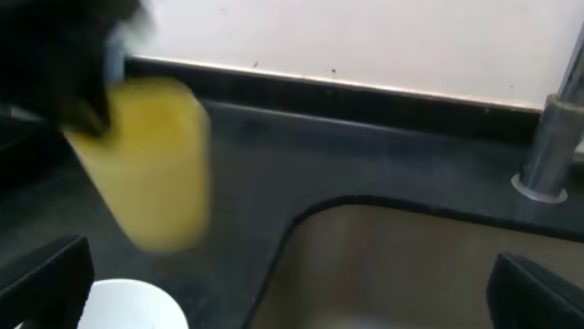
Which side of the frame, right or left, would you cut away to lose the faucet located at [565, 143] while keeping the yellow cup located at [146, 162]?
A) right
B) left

A)

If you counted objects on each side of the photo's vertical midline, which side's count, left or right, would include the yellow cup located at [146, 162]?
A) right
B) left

B)

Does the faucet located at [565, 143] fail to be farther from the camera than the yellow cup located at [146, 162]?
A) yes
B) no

B)

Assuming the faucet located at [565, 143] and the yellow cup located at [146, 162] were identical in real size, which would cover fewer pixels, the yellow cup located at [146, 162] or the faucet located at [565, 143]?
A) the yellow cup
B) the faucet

B)

